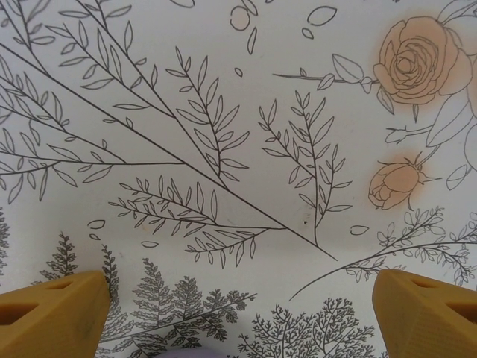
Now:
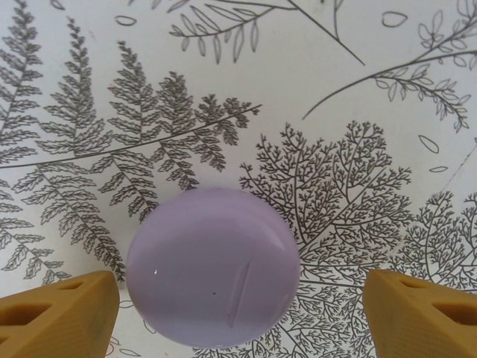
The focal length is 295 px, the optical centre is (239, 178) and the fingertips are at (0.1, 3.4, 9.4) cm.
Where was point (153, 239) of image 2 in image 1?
out of view
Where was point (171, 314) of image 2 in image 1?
out of view
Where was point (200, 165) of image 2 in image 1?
[206, 338]
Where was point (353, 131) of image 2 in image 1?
[329, 305]
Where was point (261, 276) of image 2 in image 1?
out of view
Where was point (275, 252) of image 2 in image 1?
out of view
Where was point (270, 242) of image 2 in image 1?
out of view
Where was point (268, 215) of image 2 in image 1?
out of view
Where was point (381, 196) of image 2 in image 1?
[351, 347]
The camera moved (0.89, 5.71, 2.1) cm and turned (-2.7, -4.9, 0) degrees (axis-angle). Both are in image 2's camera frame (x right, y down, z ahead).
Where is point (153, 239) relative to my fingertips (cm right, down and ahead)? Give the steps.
In image 1: out of view, so can't triangulate
Depth ≈ 7.7 cm
Right of the camera = (x − centre x) × depth / focal length = (153 − 239) × 7.7 / 295 = -2.2 cm
Down from the camera = (y − centre y) × depth / focal length = (239 − 178) × 7.7 / 295 = 1.6 cm
From the fingertips = (right, down, depth) − fingertips = (-2.2, 1.6, 7.7) − (0.1, 3.4, 9.4) = (-2.3, -1.8, -1.7) cm
Is that point where the fingertips would close? no
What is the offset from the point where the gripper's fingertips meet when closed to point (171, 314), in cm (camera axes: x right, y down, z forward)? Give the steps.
In image 1: out of view, so can't triangulate
Depth ≈ 8.1 cm
Right of the camera = (x − centre x) × depth / focal length = (171 − 239) × 8.1 / 295 = -1.9 cm
Down from the camera = (y − centre y) × depth / focal length = (314 − 178) × 8.1 / 295 = 3.7 cm
From the fingertips = (right, down, depth) − fingertips = (-1.9, 3.7, 8.1) − (0.1, 3.4, 9.4) = (-2.0, 0.3, -1.3) cm
Is that point where the fingertips would close? yes
